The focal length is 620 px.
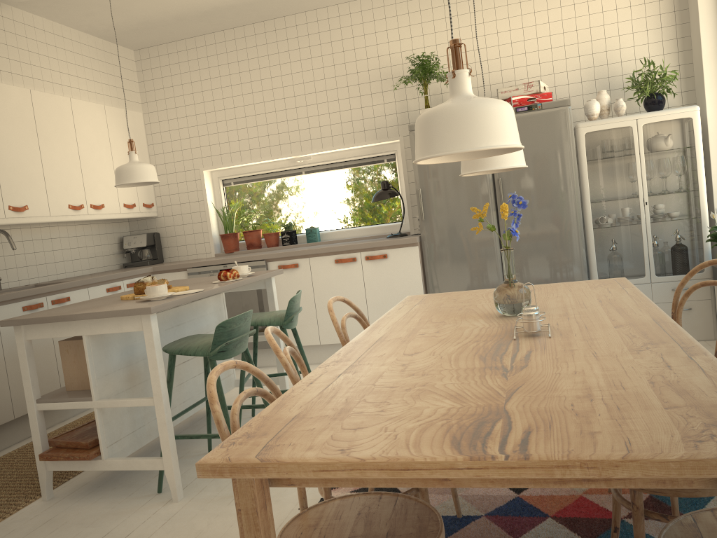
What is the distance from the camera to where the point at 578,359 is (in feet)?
4.45

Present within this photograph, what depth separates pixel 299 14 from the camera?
17.2 ft

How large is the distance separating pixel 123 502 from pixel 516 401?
2257mm

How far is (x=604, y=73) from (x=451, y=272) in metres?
1.89

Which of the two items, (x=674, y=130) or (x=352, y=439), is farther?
(x=674, y=130)

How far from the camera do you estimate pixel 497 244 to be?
4.50 metres

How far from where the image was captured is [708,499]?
7.03 ft

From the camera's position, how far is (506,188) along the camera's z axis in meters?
4.44

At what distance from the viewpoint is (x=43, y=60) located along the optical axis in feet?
15.1

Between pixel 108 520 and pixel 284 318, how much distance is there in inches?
49.3

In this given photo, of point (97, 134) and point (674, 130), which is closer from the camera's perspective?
point (674, 130)

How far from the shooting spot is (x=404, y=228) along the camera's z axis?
5.34m

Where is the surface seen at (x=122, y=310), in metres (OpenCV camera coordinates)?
(-0.99, 0.19, 2.62)

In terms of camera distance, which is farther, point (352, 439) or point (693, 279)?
point (693, 279)

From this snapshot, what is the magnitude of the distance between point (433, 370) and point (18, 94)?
13.6 feet

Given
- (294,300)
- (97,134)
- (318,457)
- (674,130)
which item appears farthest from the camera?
(97,134)

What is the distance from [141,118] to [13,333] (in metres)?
2.57

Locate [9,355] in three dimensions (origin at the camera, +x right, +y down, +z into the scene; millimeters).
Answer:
(-2129, 555, 3786)

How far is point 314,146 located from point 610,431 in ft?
15.2

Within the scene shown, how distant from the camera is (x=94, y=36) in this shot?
17.0 ft

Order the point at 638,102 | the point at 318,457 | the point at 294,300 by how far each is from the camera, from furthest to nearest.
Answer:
the point at 638,102, the point at 294,300, the point at 318,457

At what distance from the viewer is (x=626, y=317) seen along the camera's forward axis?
1726 mm

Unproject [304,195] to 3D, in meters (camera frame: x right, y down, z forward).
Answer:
(-0.49, -0.62, 5.59)
